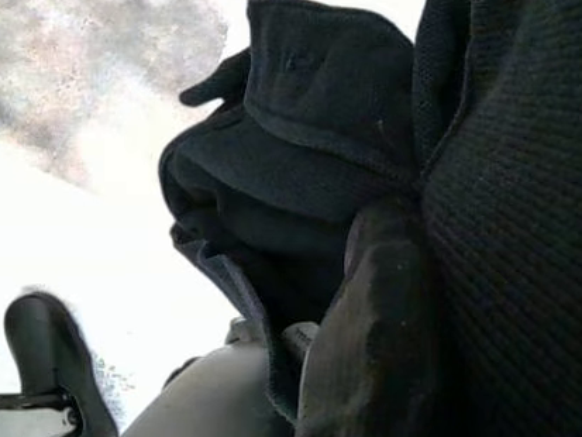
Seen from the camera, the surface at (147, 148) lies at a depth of 64.0 centimetres.
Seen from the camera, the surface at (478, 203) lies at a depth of 6.5 centimetres.
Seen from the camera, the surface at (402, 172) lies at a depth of 10.2 centimetres.
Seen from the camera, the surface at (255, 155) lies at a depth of 13.1 centimetres.
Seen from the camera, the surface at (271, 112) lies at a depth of 13.0 centimetres.
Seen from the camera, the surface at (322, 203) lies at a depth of 11.5 centimetres.
